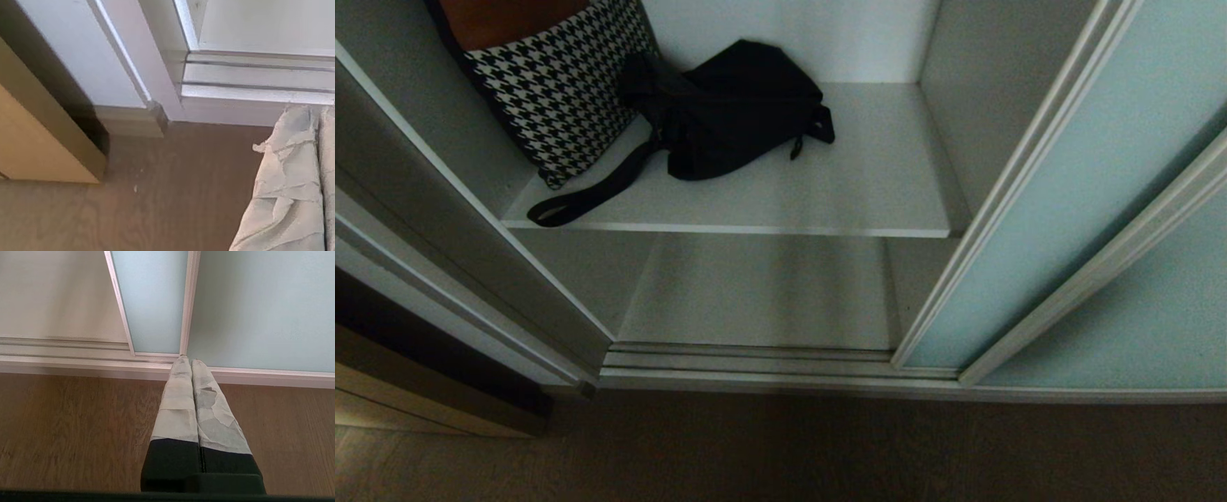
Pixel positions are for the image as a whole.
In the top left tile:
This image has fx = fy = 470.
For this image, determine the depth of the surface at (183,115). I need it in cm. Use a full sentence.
The surface at (183,115) lies at roughly 75.8 cm from the camera.

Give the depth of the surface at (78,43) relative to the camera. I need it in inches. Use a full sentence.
The distance from the camera to the surface at (78,43) is 23.4 in.

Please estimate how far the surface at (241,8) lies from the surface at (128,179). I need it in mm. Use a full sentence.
The real-world distance between the surface at (241,8) and the surface at (128,179) is approximately 333 mm.

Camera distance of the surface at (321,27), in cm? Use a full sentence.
The distance from the camera to the surface at (321,27) is 72.4 cm.

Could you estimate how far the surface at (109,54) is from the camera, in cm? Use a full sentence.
Looking through the camera, the surface at (109,54) is about 60.0 cm away.

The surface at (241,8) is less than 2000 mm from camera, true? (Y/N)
Y.

